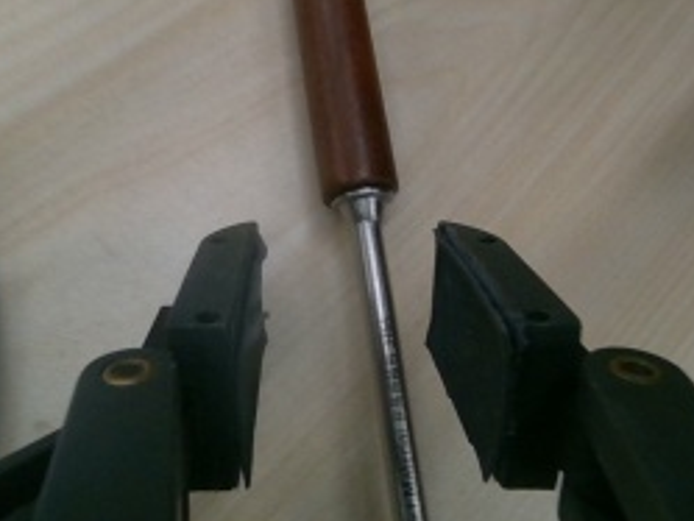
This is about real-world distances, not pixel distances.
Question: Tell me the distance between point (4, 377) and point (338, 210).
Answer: approx. 7.7 cm

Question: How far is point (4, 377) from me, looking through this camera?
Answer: approx. 11.2 cm

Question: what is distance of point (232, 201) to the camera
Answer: approx. 13.4 cm

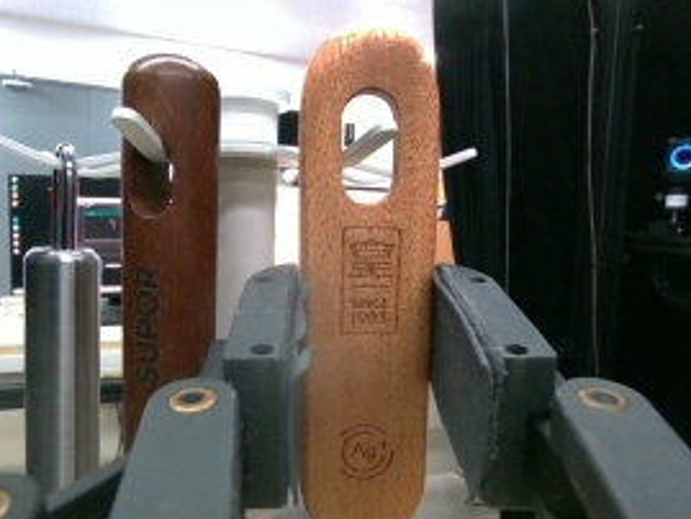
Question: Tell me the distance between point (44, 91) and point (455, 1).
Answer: approx. 325.1 cm

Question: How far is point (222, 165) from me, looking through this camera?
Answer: approx. 13.2 cm

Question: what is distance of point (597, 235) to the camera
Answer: approx. 135.0 cm

